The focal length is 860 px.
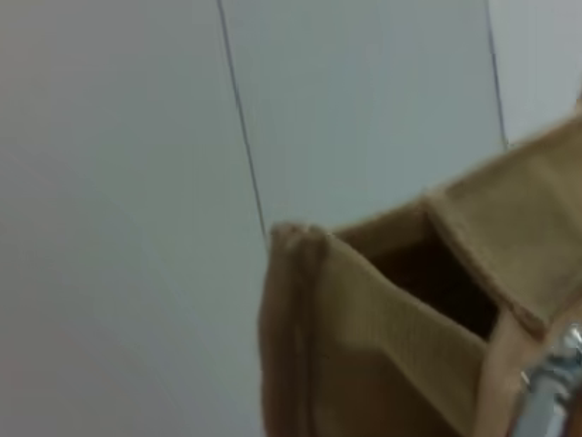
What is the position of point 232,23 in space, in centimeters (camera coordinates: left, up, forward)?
(4.0, 13.3, 58.6)

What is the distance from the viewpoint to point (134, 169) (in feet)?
1.725

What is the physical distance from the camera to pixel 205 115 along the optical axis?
1.890ft

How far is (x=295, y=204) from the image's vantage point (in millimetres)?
662

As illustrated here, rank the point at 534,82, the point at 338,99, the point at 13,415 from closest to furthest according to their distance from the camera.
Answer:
the point at 13,415 → the point at 338,99 → the point at 534,82

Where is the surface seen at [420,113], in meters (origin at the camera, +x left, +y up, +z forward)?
(-0.120, 0.097, 0.813)

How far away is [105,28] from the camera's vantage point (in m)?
0.496

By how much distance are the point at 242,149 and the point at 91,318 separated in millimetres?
170

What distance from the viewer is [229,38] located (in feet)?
1.925

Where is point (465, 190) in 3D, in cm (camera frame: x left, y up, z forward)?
(-4.4, 0.7, 22.2)

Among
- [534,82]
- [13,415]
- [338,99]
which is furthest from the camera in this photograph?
[534,82]

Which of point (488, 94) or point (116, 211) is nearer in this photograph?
point (116, 211)

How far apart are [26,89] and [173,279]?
0.547 feet

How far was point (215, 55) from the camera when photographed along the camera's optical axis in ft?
1.899

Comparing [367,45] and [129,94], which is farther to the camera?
[367,45]

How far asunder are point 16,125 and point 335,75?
311 millimetres

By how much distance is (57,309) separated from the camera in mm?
487

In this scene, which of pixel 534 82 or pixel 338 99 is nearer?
pixel 338 99

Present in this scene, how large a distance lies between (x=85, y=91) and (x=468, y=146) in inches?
20.14

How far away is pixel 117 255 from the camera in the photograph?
52.1 cm

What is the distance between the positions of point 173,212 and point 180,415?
0.139m

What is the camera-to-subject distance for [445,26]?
0.849 meters

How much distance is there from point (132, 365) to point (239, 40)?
0.233m
